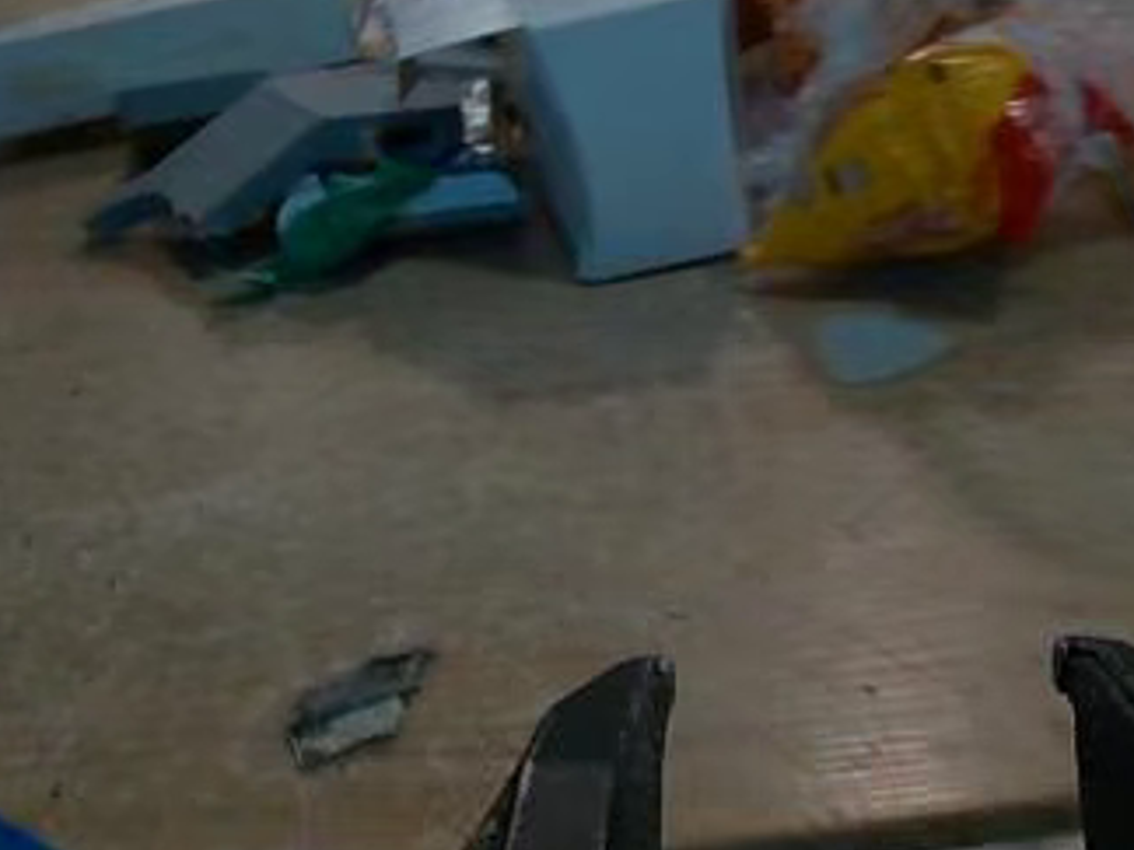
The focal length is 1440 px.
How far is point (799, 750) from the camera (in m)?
0.220
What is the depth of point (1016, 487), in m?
0.278
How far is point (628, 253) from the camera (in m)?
0.356
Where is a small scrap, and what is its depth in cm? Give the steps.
Position in the image: (358, 708)
Opposite edges: (283, 737), (423, 681)
Size in pixels = sqrt((423 - 283)^2 + (737 - 681)^2) = 151 px
Actual size: about 2.3 cm
Depth = focal length * actual size / size in pixels = 1440 * 2.3 / 151 = 21.9 cm
